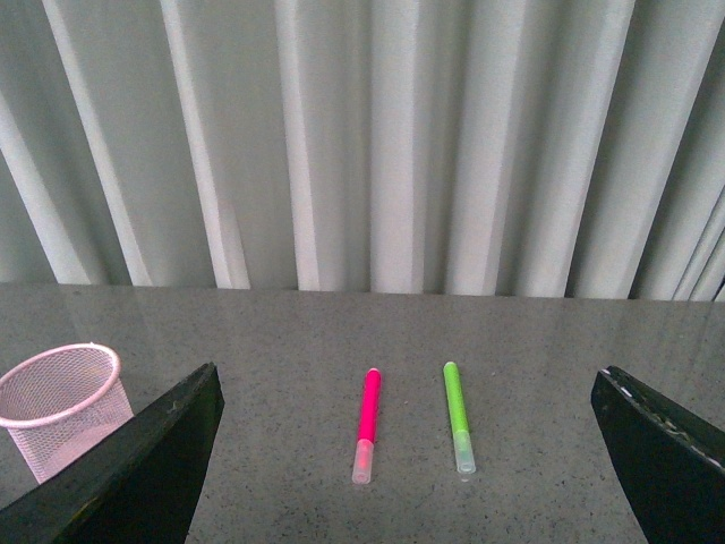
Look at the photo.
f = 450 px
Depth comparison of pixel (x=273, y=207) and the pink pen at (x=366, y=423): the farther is pixel (x=273, y=207).
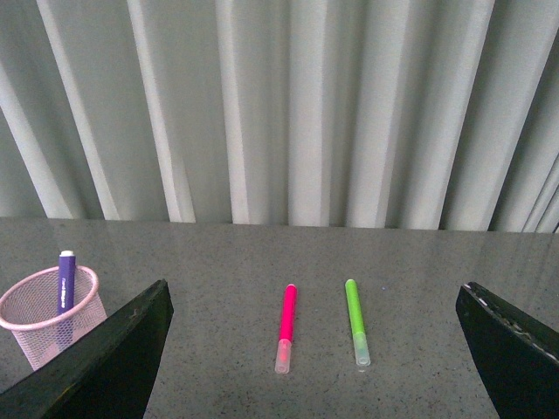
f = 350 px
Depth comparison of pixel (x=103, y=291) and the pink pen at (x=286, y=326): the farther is pixel (x=103, y=291).
